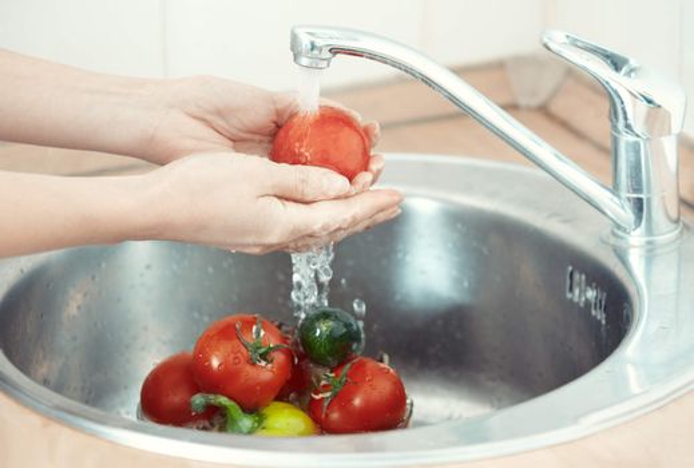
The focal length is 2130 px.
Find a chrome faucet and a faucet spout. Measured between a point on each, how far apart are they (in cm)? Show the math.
Chrome faucet: at (629, 122), depth: about 137.3 cm
Faucet spout: at (474, 106), depth: about 133.3 cm
Offset across the image: about 10.3 cm
Depth offset = 137.3 - 133.3 = 4.0 cm
Distance = sqrt(offset across the image^2 + depth offset^2) = sqrt(10.3^2 + 4.0^2) = 11.0 cm
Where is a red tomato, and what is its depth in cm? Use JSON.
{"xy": [324, 142], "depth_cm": 135.7}
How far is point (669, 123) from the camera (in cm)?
136.9
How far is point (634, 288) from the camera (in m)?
1.370
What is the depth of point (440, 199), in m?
1.534
